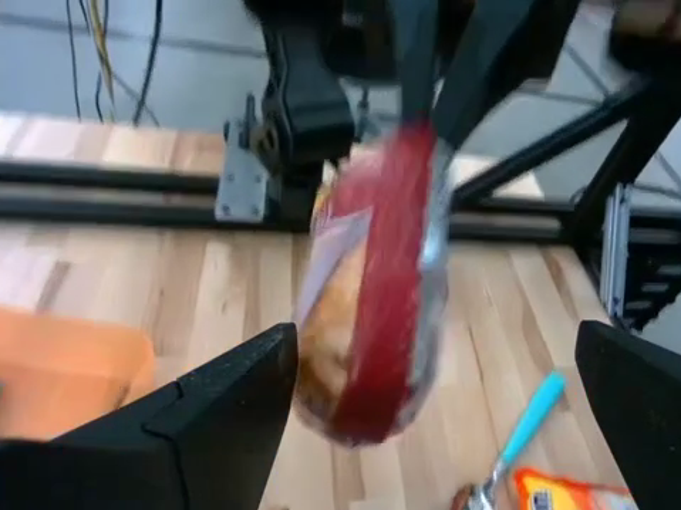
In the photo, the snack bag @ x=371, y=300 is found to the left of the gripper.
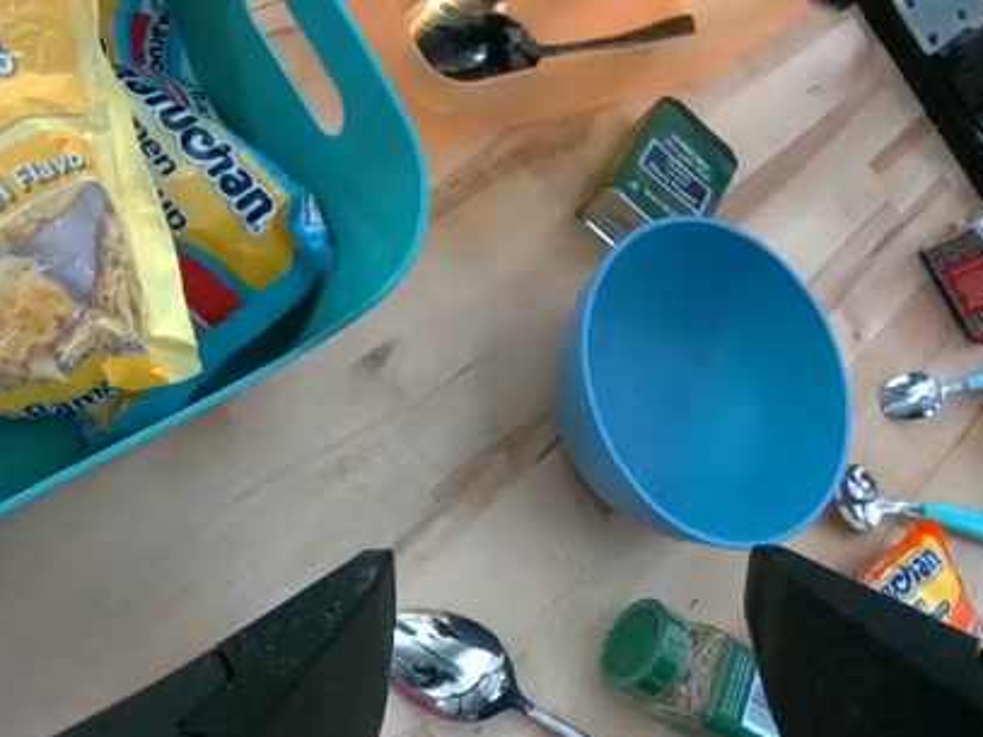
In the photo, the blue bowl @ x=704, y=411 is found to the right of the gripper.
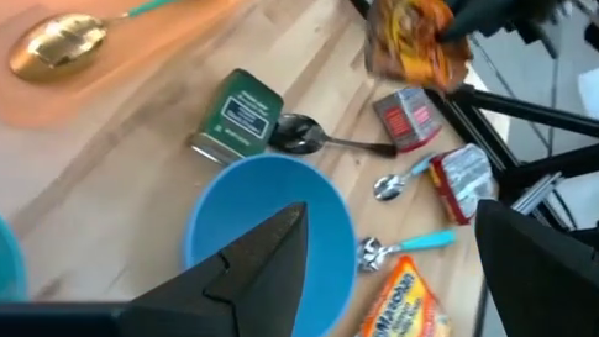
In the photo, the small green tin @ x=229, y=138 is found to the left of the gripper.
